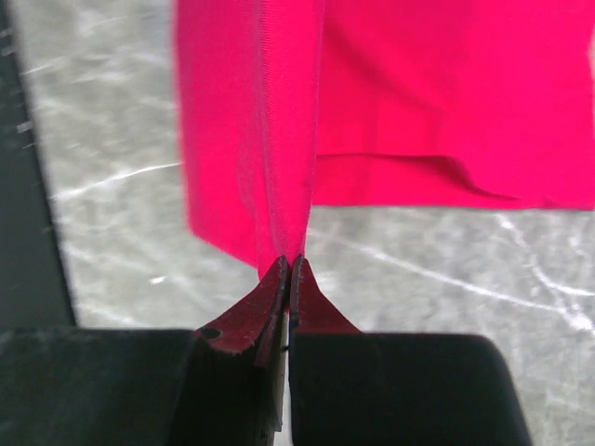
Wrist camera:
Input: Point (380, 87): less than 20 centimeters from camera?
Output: no
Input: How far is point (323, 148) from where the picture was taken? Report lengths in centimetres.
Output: 26.3
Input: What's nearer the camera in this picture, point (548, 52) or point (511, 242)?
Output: point (548, 52)
